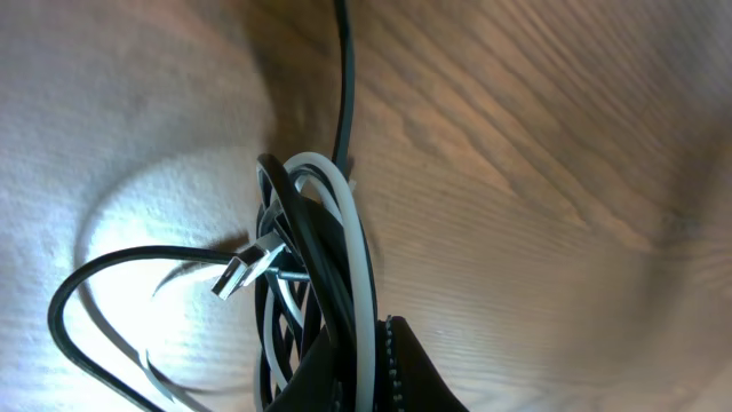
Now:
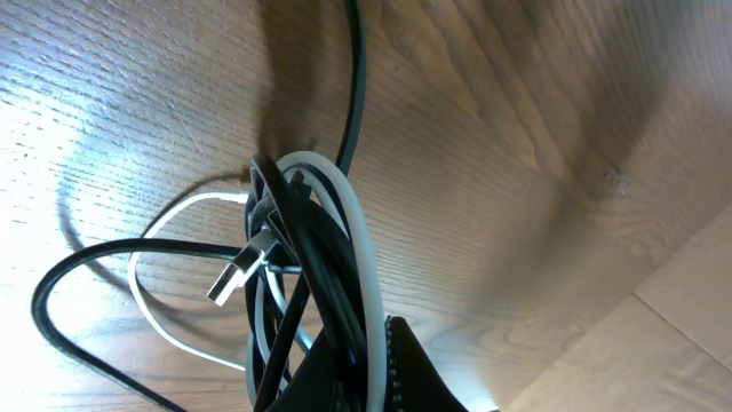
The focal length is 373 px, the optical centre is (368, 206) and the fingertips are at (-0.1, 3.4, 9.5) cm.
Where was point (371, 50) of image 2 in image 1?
[399, 155]
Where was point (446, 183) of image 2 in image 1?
[492, 255]
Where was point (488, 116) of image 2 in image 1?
[520, 187]
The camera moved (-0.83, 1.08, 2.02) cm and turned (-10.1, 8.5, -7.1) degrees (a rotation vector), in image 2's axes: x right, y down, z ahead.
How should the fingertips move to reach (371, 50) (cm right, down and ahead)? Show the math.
Same point in image 1: (399, 155)
Lens distortion: small
Without the rotation = (399, 155) rotated by (10.1, -8.5, 7.1) degrees = (354, 87)
Parallax in y = 87 - 50 = 37 px
Pixels from centre = 87 - 206 = -119 px
Depth = (focal length · move down - pixels from centre · move ahead) / parallax = (373 · 1.08 - (-119) · 2.02) / 37 = (402.84 - (-240.38)) / 37 = 643.22 / 37 = 17.4 cm
Right of the camera = (x - centre x) · depth / focal length = (371 - 368) · 17.4 / 373 = 0.1 cm
Down from the camera = (y - centre y) · depth / focal length = (50 - 206) · 17.4 / 373 = -7.3 cm
Offset = (right, down, depth) - fingertips = (0.1, -7.3, 17.4) - (-0.1, 3.4, 9.5) = (0.2, -10.7, 7.9) cm
If I closed now, would that point be between the fingertips? no
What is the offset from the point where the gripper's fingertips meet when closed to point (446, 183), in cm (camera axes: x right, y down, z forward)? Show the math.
Same point in image 1: (492, 255)
Lens distortion: small
Without the rotation = (492, 255) rotated by (10.1, -8.5, 7.1) degrees = (429, 199)
Parallax in x = 429 - 446 = -17 px
Pixels from centre = 429 - 368 = 61 px
Depth = (focal length · move right - pixels from centre · move ahead) / parallax = (373 · (-0.83) - 61 · 2.02) / (-17) = (-309.59 - 123.22) / (-17) = -432.81 / (-17) = 25.5 cm
Right of the camera = (x - centre x) · depth / focal length = (446 - 368) · 25.5 / 373 = 5.3 cm
Down from the camera = (y - centre y) · depth / focal length = (183 - 206) · 25.5 / 373 = -1.6 cm
Offset = (right, down, depth) - fingertips = (5.3, -1.6, 25.5) - (-0.1, 3.4, 9.5) = (5.4, -5.0, 16.0) cm
If I closed now, would that point be between the fingertips? no
